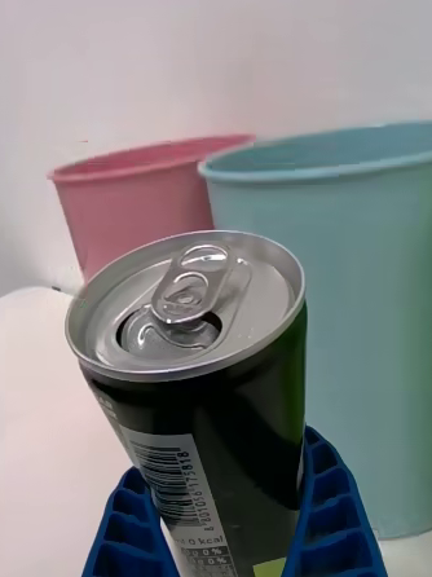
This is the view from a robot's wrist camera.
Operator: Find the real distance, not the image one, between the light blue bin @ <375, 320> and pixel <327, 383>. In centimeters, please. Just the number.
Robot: 4.4
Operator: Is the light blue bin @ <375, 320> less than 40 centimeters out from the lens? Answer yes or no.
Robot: Yes.
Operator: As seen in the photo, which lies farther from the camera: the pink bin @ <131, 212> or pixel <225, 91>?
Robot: pixel <225, 91>
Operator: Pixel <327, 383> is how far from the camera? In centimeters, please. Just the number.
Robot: 25.9
